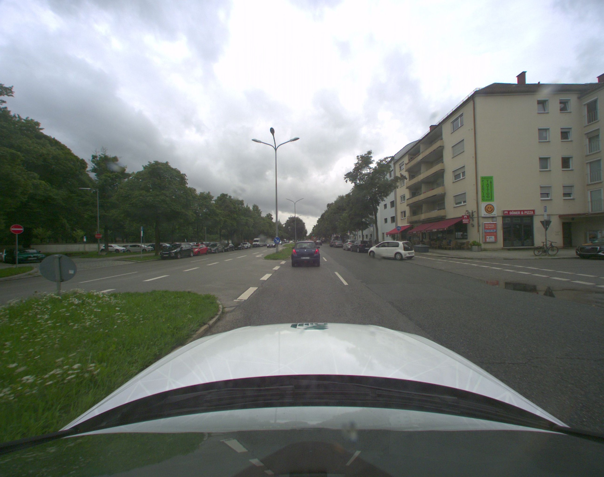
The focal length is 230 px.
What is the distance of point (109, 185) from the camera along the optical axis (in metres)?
32.8

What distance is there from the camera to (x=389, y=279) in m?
8.79

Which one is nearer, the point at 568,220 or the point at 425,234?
the point at 568,220

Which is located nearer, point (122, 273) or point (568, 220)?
point (122, 273)

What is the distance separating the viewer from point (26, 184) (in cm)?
1152

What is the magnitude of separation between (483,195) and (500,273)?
49.8ft

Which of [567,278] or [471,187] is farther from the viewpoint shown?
[471,187]

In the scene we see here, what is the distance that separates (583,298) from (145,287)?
41.8 ft

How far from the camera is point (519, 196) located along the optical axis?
69.9 feet

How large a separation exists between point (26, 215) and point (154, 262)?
73.6 feet

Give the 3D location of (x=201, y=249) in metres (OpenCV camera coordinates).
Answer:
(-13.78, 1.54, 29.66)

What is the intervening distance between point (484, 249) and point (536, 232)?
5.16 meters

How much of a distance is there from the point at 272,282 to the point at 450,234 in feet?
82.4

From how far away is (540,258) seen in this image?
49.7ft

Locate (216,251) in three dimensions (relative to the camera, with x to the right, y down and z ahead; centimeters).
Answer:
(-1346, 215, 3405)

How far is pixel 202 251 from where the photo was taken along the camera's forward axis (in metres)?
30.0

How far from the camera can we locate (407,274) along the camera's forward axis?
10.1 metres

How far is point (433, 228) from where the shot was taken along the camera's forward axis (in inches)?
1001

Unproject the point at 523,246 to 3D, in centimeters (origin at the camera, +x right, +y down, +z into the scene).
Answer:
(2049, 82, 2133)

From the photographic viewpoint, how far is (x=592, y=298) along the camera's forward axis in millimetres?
5705

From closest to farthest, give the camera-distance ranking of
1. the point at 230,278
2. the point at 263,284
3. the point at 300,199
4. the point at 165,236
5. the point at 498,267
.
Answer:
the point at 263,284
the point at 230,278
the point at 498,267
the point at 300,199
the point at 165,236

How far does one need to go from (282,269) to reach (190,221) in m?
26.5

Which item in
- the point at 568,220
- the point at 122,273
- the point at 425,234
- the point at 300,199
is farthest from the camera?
the point at 300,199
